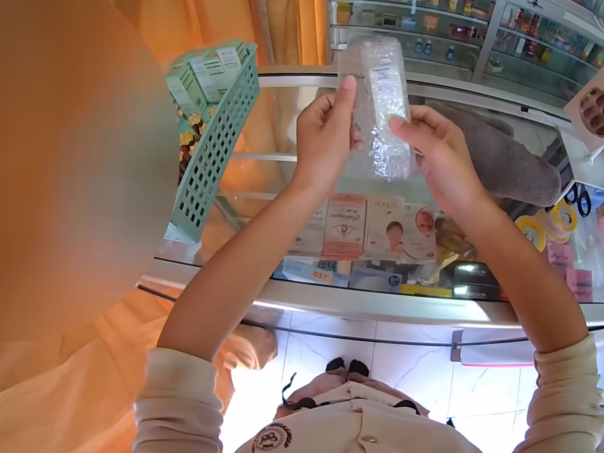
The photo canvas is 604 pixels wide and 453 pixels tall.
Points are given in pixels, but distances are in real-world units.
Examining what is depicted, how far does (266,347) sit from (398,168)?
1083 millimetres

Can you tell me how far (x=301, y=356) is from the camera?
121.6 cm

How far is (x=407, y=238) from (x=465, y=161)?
286 millimetres

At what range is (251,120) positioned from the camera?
98.3cm

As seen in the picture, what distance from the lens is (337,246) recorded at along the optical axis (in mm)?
517

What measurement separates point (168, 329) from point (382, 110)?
0.299m

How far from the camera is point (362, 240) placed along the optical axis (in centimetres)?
51.3

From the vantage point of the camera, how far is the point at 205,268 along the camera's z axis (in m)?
0.271

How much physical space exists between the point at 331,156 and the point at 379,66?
10.2 cm

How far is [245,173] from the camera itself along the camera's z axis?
3.266ft

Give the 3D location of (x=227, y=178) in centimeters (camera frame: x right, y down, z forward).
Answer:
(-25.7, -16.7, 98.7)

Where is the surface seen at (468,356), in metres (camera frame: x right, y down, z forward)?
(0.666, 0.529, 0.967)

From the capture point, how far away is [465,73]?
149.8 cm

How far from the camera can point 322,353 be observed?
3.940 ft

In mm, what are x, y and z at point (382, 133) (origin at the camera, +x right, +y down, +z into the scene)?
(78, -92, 271)

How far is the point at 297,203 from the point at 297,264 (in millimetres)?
128

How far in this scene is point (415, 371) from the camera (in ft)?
3.667
